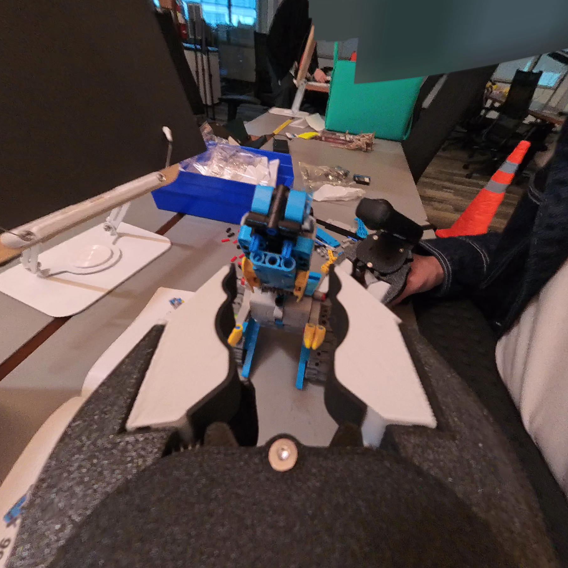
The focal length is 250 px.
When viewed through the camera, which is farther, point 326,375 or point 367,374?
point 326,375

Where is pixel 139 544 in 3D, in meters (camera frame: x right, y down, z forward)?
(-0.023, 0.042, 0.040)

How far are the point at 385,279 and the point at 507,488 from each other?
0.30 metres

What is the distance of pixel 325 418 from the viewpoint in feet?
0.94

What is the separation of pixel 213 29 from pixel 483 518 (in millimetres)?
6566

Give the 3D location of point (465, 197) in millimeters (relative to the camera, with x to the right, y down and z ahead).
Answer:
(1877, -887, 2635)

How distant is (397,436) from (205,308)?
7.5cm

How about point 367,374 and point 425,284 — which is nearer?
point 367,374

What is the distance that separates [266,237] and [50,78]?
0.36 m

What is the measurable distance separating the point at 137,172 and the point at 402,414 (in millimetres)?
447

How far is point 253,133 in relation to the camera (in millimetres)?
1162

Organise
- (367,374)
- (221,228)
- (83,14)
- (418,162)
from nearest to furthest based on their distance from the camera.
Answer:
(367,374) → (83,14) → (221,228) → (418,162)

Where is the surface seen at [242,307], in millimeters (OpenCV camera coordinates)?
(-48, 28, 295)

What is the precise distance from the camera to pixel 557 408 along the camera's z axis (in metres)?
0.23

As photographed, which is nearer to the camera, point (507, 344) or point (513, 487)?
point (513, 487)

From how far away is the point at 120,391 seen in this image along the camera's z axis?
6.8 cm

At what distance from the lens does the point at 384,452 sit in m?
0.05

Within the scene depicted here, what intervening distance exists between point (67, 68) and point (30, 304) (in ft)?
1.00

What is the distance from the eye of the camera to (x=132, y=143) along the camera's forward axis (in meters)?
0.37

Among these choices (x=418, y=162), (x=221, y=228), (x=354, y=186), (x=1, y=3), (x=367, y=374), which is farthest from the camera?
(x=418, y=162)

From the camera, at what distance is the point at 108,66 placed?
345mm

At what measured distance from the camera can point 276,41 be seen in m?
2.30

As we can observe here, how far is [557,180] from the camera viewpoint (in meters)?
0.26
